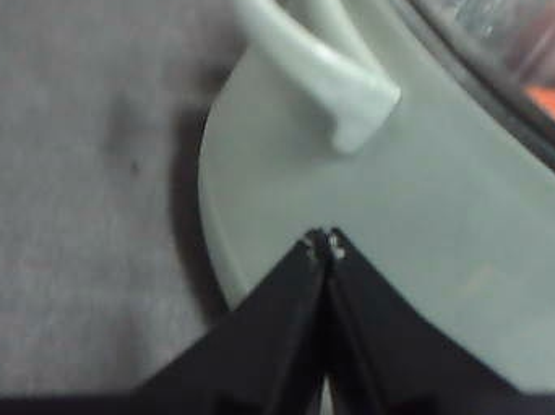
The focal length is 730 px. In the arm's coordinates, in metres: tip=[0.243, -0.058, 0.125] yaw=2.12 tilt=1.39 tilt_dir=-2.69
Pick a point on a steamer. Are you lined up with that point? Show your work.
Steamer: at (440, 216)
Going straight down, the gripper lands: below the image
Offset right in the image ≈ 0.041 m
Offset up in the image ≈ 0.045 m
Image right, in the arm's axes = (cos(yaw), sin(yaw)) = (cos(2.12), sin(2.12)) = (-0.522, 0.853)
Image up, in the arm's axes = (-sin(yaw), cos(yaw)) = (-0.853, -0.522)
Move = offset right * image right + offset up * image up = 0.041 * (-0.522, 0.853) + 0.045 * (-0.853, -0.522) = (-0.060, 0.011) m
Goal = tip + move = (0.243, -0.058) + (-0.060, 0.011) = (0.183, -0.047) m
Distance to move = sqrt((-0.060)^2 + 0.011^2) = 0.061 m
Lined up (within 0.02 m)? 0.061 >= 0.02, so no
